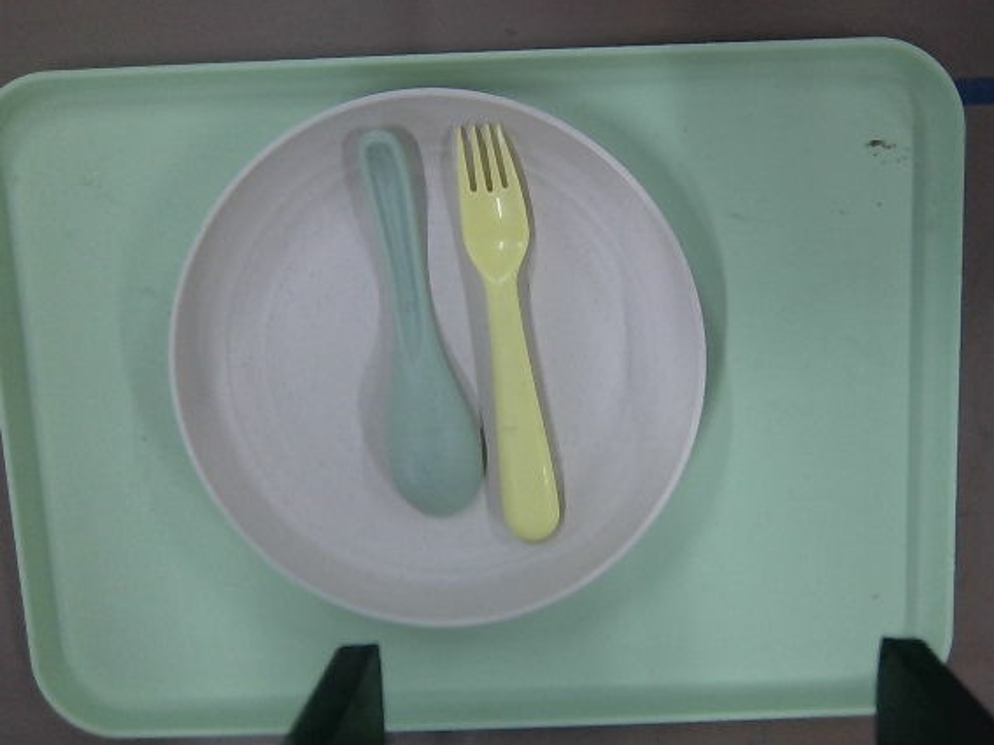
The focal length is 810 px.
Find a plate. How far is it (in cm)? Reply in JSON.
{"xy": [283, 337], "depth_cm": 31.7}
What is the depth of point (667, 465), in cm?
31.0
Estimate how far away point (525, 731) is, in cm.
34.6
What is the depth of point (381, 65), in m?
0.306
